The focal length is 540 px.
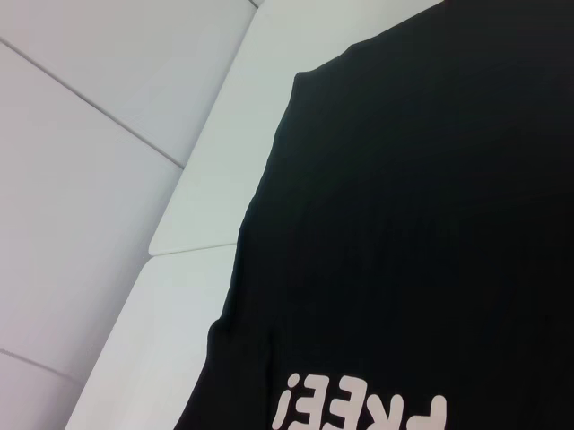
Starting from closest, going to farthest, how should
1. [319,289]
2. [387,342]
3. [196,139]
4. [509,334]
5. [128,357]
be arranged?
[509,334] → [387,342] → [319,289] → [128,357] → [196,139]

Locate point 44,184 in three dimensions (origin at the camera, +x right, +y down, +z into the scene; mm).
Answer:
(-369, -49, 816)

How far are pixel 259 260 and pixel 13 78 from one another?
18.80 inches

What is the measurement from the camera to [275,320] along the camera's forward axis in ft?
1.843

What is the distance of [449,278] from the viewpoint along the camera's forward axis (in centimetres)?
43.4

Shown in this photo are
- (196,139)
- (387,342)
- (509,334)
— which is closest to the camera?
(509,334)

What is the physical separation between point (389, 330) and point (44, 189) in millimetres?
594

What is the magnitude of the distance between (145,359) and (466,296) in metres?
0.453

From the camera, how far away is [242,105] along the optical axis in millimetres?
929

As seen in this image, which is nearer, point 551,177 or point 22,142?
point 551,177

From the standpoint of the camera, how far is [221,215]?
0.774 metres

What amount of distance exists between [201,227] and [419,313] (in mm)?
433

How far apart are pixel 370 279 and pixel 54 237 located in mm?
536

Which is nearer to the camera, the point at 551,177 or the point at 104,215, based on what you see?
the point at 551,177

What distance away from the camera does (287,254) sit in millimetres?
605

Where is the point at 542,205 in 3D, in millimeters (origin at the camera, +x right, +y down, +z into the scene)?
(187, -8, 410)

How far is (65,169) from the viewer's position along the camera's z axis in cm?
83.8

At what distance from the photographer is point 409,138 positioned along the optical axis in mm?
563

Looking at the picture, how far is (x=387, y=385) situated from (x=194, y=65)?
76.8cm

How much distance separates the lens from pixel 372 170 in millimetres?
576

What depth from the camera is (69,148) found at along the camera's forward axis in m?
0.846

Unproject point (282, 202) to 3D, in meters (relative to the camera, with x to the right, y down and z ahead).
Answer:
(-0.012, -0.018, 0.671)

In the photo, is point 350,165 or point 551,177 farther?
point 350,165
